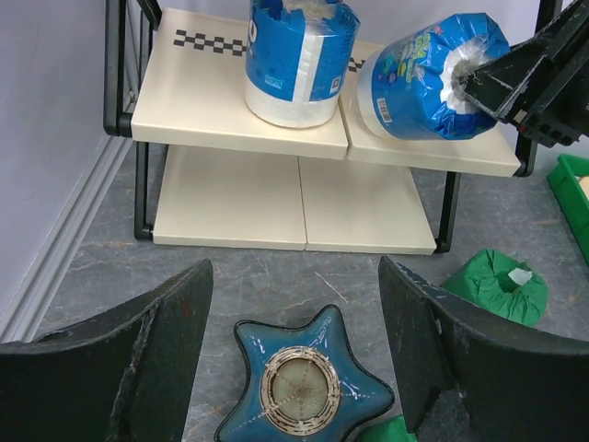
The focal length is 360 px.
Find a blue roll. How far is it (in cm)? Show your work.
Pixel: (409, 97)
Opposite edges: (433, 25), (433, 138)
Size in the image = 138 - 25 = 113 px
Physical size: about 9.6 cm
Depth = focal length * physical size / size in the image = 360 * 9.6 / 113 = 30.6 cm
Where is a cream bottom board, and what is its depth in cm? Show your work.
Pixel: (224, 198)
Opposite edges: (160, 194), (421, 206)
Size in the image = sqrt((421 - 160)^2 + (206 - 194)^2) = 261 px
Physical size: about 45.4 cm
Depth = focal length * physical size / size in the image = 360 * 45.4 / 261 = 62.6 cm
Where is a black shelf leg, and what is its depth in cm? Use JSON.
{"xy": [444, 232], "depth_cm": 63.1}
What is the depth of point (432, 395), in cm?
9.1
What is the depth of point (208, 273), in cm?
14.3
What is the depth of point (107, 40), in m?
0.347
